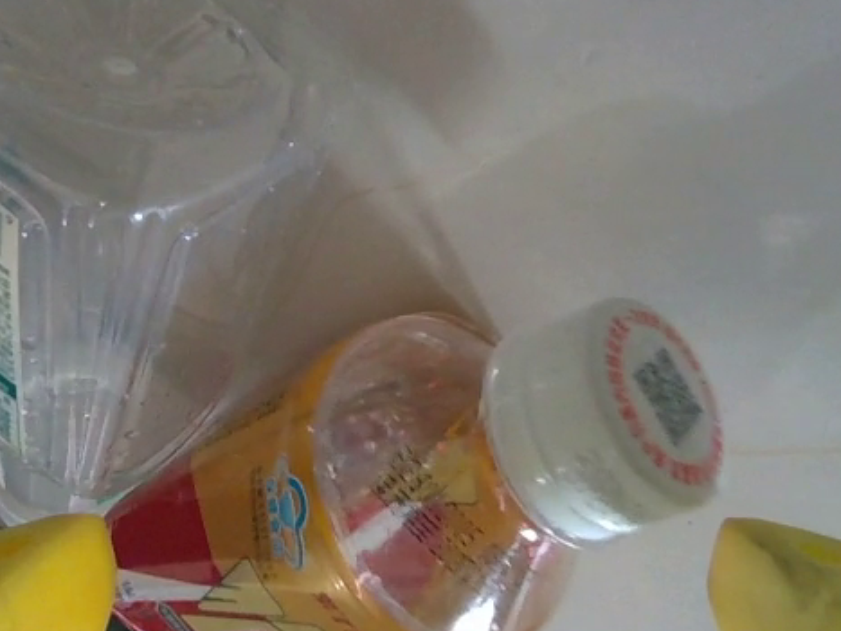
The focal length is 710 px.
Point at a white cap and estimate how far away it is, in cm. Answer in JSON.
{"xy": [600, 413], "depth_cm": 9.0}
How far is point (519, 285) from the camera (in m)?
0.12
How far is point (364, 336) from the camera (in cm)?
12.2
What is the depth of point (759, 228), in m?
0.10
